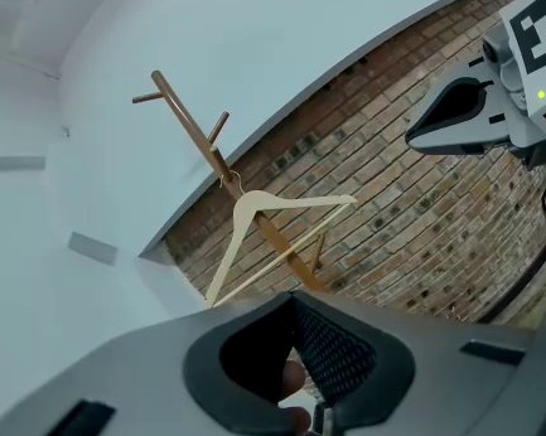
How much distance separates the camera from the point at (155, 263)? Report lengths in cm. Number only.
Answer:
82.1
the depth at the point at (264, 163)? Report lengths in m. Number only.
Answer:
0.694
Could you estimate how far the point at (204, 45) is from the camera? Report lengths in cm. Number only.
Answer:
51.3
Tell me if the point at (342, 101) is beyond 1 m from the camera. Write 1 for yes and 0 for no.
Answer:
0
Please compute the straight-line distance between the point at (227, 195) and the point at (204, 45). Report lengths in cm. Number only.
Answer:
58.2
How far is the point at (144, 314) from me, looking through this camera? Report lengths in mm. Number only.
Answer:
674
